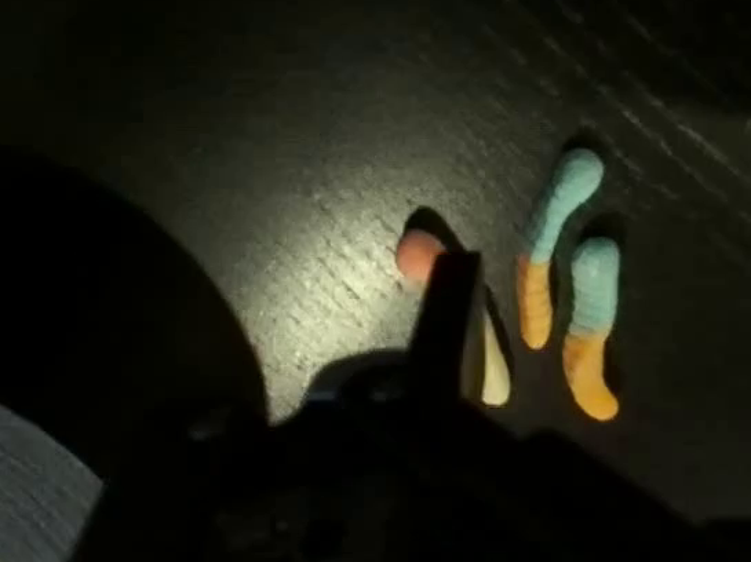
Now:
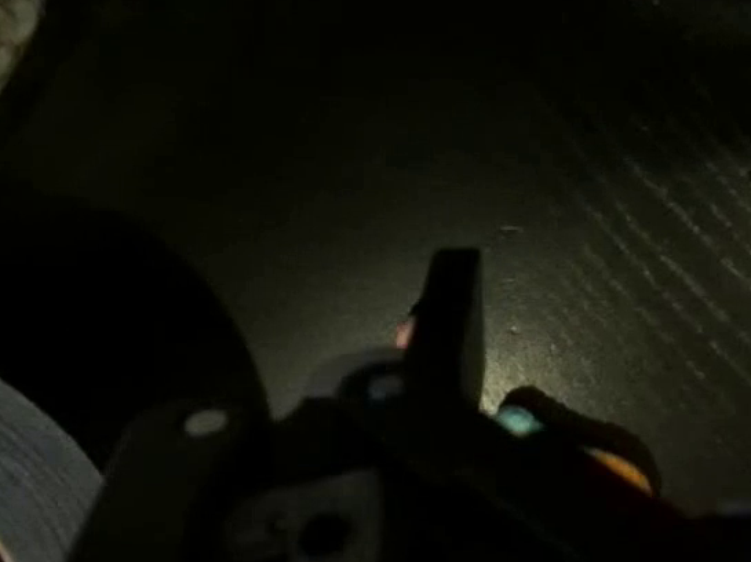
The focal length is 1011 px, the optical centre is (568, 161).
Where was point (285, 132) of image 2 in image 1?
[219, 33]
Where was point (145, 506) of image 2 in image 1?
on the gripper
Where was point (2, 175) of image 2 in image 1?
out of view
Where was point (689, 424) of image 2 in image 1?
[719, 298]
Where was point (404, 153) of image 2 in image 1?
[368, 42]
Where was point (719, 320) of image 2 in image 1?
[747, 186]
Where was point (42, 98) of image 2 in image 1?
out of view
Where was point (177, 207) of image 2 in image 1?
[100, 135]
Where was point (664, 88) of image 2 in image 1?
out of view
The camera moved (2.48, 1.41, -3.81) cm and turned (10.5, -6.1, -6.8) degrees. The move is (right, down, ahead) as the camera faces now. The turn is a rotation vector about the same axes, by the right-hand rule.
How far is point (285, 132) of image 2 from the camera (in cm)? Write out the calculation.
In image 1: (219, 33)
Lens distortion: small
Corrected for the turn = (219, 33) rotated by (-10.5, 6.1, 6.8) degrees = (344, 187)
Parallax in x = 344 − 285 = 59 px
Pixels from centre = 344 − 568 = -224 px
Depth = (focal length × move right − pixels from centre × move ahead) ÷ parallax = (1011 × 2.48 − (-224) × (-3.81)) ÷ 59 = (2507.28 − 853.44) ÷ 59 = 1653.84 ÷ 59 = 28.0 cm
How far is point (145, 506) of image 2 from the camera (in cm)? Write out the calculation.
In image 1: it moves with the camera, so can't triangulate
Depth ≈ 9.5 cm
